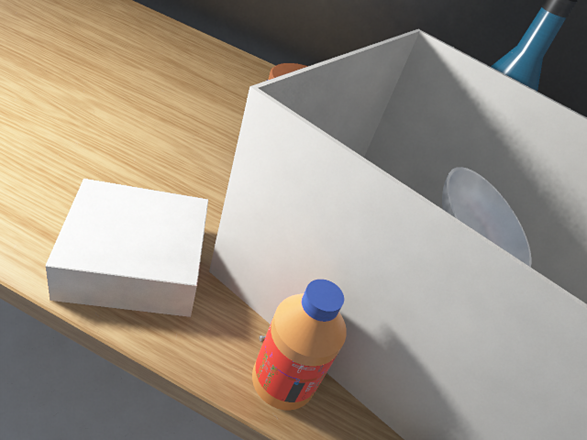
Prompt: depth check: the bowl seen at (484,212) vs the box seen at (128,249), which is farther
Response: The bowl.

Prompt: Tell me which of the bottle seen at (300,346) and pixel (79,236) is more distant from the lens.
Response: Pixel (79,236).

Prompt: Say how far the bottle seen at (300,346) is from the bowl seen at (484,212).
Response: 26.6 centimetres.

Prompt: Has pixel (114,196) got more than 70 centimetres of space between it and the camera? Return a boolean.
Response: False

